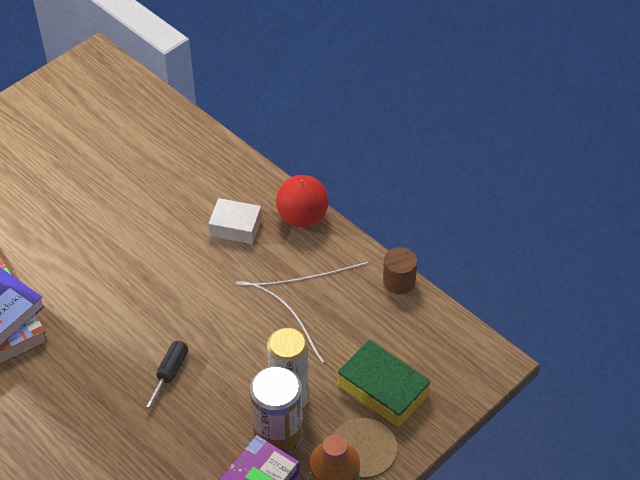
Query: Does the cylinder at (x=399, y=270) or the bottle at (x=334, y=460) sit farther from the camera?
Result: the cylinder
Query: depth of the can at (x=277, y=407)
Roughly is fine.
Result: 1.7 m
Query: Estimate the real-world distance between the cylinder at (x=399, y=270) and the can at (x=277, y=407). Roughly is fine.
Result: 0.3 m
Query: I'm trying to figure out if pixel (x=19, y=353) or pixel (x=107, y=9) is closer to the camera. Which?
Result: pixel (x=19, y=353)
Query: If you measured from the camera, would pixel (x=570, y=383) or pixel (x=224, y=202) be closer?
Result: pixel (x=224, y=202)
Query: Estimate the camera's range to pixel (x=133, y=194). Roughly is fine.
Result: 2.0 m
